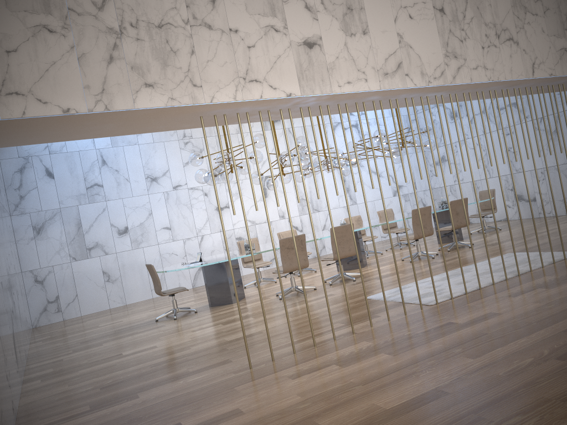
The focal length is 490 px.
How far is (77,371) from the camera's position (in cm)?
594

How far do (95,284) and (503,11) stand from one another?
971cm

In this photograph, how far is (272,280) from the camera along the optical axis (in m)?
10.4

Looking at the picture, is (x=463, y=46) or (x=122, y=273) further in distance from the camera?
(x=122, y=273)

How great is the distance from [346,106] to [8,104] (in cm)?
328

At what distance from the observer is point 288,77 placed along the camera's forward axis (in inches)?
190

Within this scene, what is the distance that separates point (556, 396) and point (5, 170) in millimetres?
11149

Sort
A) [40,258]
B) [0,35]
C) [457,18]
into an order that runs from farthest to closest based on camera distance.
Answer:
[40,258]
[457,18]
[0,35]

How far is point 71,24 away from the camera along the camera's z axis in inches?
157

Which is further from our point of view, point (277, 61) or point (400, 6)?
point (400, 6)

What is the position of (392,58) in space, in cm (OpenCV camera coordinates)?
(120, -169, 542)

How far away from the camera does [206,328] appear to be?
699 cm

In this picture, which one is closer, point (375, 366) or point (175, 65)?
point (375, 366)

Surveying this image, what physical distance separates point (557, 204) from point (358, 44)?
9.42 m

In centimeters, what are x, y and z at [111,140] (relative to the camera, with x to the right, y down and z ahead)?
(-413, -172, 1176)

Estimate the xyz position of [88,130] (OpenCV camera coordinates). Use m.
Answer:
(-1.82, -0.76, 4.58)

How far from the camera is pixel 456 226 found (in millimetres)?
9841

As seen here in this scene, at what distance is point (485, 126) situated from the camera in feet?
45.1

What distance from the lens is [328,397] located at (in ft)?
11.8

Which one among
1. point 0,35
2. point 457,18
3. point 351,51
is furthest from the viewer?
point 457,18

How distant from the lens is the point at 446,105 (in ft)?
48.9

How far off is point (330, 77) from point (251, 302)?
15.0ft

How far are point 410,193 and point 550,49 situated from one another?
9.12 meters
